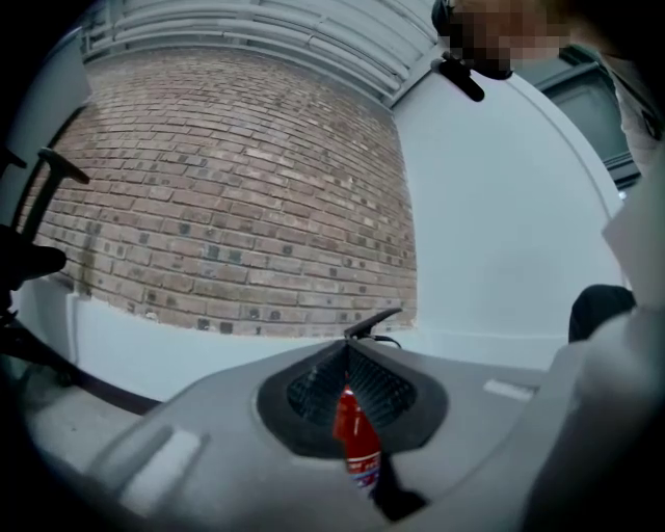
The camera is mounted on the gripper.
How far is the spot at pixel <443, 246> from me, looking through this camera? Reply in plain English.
The distance from the camera to the spot at pixel <443, 246> is 77.6 cm.
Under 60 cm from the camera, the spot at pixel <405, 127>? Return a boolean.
False
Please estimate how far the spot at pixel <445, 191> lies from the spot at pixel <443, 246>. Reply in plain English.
In the real scene, the spot at pixel <445, 191> and the spot at pixel <443, 246> are separated by 35.1 cm, point to point.
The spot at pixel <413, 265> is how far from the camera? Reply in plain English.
In this image, the depth of the spot at pixel <413, 265> is roughly 88.4 cm.
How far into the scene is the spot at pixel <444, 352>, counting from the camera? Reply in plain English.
The spot at pixel <444, 352> is at a depth of 64.2 cm.
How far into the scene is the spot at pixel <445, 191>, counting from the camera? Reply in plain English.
The estimated depth of the spot at pixel <445, 191> from the camera is 79.0 cm.
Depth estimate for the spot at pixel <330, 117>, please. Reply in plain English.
In camera coordinates, the spot at pixel <330, 117> has a depth of 78.5 cm.
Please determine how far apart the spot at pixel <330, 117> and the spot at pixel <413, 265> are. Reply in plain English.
The estimated distance from the spot at pixel <413, 265> to the spot at pixel <330, 117> is 107.0 cm.
